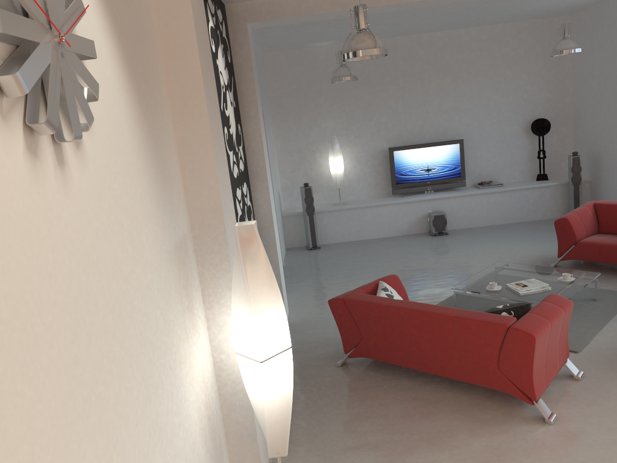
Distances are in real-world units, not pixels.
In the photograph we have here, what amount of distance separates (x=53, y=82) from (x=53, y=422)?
0.93m

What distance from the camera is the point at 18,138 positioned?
55.5 inches

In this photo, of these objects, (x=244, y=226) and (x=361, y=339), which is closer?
(x=244, y=226)

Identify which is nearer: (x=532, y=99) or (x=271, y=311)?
(x=271, y=311)

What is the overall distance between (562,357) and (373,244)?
5.21m

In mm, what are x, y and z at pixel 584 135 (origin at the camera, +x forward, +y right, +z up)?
(9465, 4894, 1692)

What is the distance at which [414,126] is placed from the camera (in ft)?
32.5

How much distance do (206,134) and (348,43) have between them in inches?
75.1

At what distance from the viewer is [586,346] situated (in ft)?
15.7

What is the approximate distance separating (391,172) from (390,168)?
0.25 m

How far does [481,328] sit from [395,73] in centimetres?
690

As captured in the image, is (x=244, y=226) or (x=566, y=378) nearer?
(x=244, y=226)

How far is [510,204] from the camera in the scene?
958cm

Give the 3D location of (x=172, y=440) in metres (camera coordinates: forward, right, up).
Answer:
(2.35, -0.60, -0.92)

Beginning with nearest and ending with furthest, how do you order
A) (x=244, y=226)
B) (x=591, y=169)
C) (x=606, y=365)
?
(x=244, y=226)
(x=606, y=365)
(x=591, y=169)

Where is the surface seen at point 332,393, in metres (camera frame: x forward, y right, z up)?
(4.51, 0.21, -1.37)

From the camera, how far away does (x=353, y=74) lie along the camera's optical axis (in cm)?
724

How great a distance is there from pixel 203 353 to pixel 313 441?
1327 millimetres

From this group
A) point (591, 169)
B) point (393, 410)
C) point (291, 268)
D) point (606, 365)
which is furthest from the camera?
point (591, 169)

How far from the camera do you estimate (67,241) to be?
5.29 feet

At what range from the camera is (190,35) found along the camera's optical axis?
2.86m

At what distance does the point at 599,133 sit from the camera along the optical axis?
29.4ft

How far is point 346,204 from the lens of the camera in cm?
978
